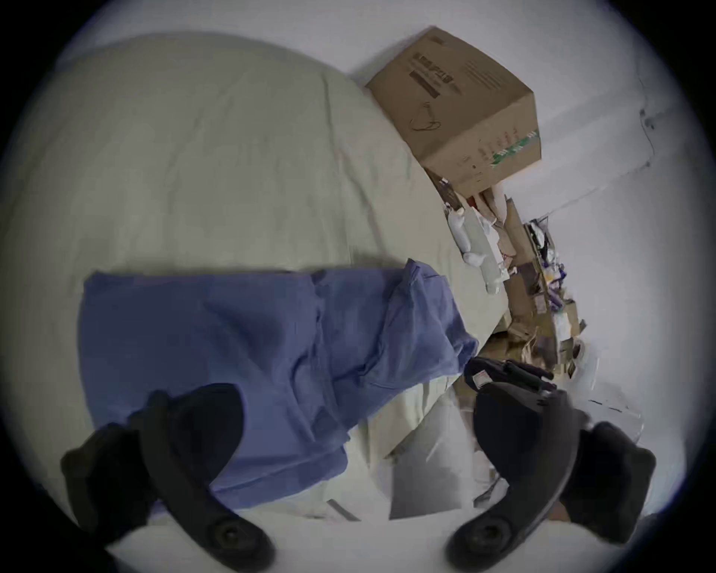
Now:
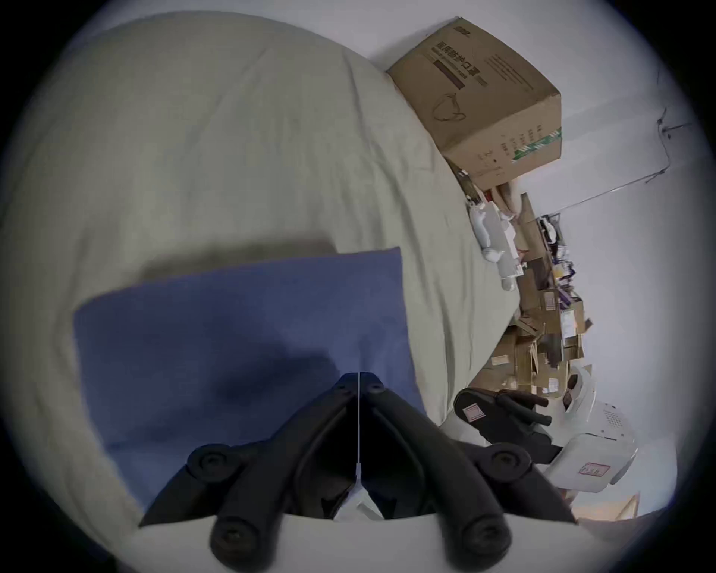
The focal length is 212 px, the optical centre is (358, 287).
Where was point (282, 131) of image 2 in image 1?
[253, 152]
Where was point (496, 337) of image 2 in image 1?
[480, 339]
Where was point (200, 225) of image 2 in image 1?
[178, 238]
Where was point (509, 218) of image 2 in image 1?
[491, 223]
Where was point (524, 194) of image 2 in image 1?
[509, 199]
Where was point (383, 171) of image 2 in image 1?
[352, 183]
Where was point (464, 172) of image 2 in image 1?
[445, 181]
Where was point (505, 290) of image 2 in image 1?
[490, 293]
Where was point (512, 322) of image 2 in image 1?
[502, 328]
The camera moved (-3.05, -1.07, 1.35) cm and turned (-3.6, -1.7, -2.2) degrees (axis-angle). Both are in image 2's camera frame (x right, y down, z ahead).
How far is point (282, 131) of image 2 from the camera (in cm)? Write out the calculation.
Same point in image 1: (253, 152)
Lens distortion: too large to triangulate
Depth ≈ 18.1 cm
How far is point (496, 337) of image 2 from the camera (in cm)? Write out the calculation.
Same point in image 1: (480, 339)
Lens distortion: too large to triangulate
Depth ≈ 45.7 cm
